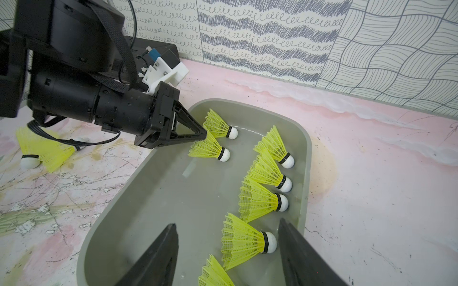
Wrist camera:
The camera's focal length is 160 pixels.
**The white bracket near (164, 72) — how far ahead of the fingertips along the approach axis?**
213mm.

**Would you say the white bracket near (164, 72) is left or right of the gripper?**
Left.

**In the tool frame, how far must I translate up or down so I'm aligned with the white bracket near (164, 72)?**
64mm up.

